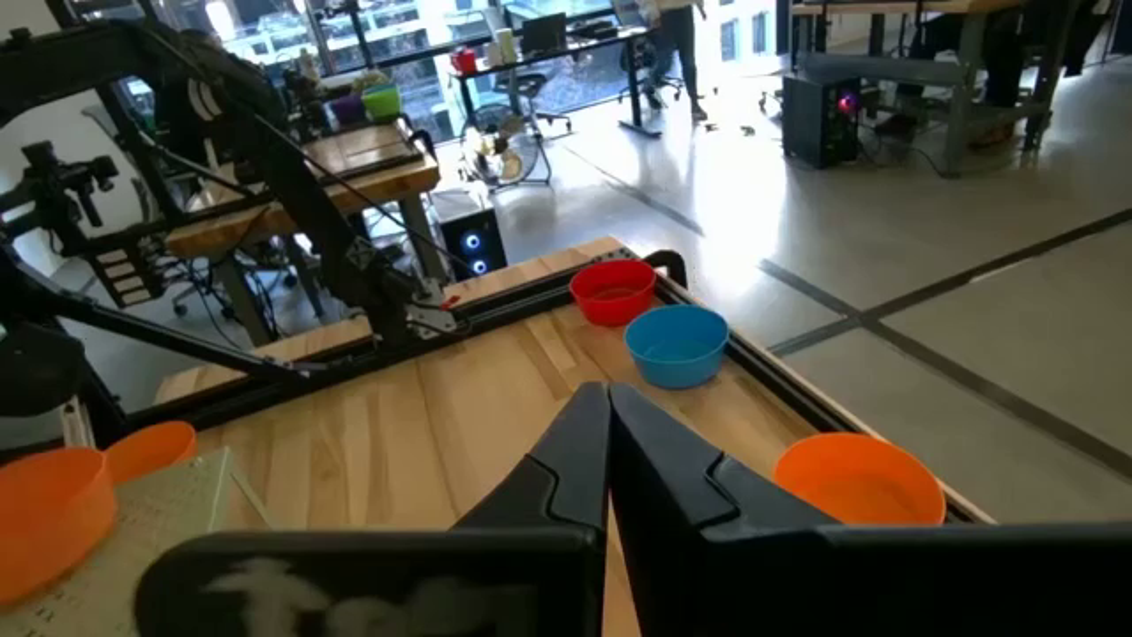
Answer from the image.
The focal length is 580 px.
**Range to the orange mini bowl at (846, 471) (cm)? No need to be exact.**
~49 cm

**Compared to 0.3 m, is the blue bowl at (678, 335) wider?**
no

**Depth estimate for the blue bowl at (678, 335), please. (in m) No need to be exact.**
~0.70 m

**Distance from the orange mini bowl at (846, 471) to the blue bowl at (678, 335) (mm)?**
~261 mm

